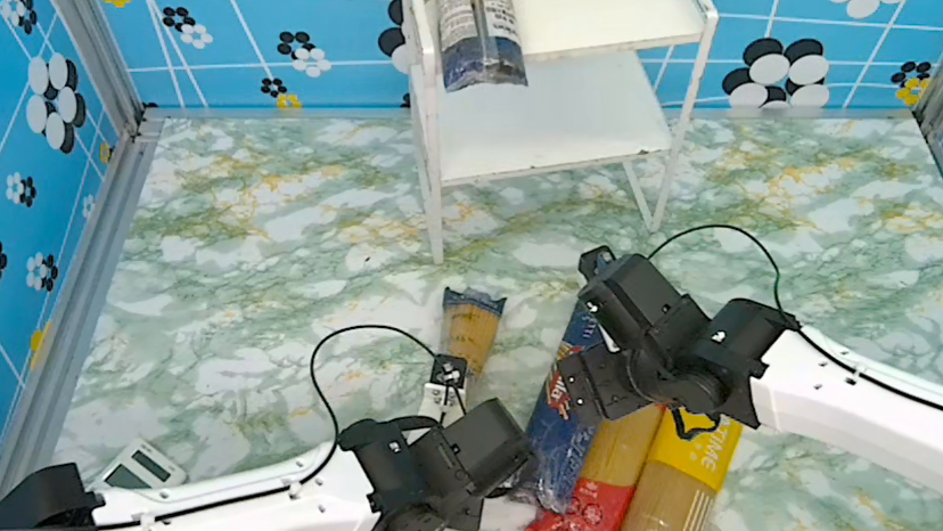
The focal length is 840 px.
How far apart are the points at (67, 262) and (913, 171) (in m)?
1.15
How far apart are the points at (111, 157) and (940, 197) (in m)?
1.17
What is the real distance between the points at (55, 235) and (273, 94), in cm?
35.5
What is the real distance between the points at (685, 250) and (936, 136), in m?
0.48
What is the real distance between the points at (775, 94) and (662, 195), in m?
0.34
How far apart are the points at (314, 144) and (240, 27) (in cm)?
18.8
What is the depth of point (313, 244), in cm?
108.1
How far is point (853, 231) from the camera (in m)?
1.09
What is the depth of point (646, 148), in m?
0.97
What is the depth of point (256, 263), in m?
1.07
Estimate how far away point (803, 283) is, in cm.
104.1
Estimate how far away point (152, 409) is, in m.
0.94
